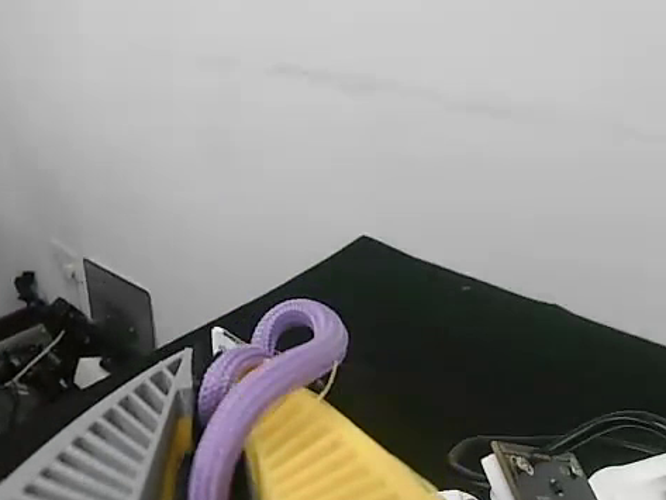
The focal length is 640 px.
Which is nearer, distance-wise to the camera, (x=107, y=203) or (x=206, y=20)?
(x=206, y=20)

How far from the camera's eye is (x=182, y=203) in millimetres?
1300

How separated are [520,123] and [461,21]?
0.453 ft

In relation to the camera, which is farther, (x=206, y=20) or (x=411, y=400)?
(x=206, y=20)

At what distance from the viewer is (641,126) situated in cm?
68.9

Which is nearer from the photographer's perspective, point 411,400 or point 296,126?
point 411,400

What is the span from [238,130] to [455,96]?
1.413 feet

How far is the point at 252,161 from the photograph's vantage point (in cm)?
111.1

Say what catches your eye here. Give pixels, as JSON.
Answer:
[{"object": "strap", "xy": [259, 372]}]

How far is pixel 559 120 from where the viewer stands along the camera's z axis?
73.8 centimetres

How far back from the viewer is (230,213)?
120.5cm

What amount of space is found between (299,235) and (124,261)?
653mm

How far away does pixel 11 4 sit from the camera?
1446 millimetres

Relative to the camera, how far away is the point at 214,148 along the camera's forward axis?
116.5 cm

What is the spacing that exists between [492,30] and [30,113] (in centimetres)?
128.0

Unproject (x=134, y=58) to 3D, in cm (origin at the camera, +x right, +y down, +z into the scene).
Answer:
(-38.9, -37.6, 121.9)

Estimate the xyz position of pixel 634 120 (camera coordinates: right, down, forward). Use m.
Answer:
(0.307, -0.133, 0.690)

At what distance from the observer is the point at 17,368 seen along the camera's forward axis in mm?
1821
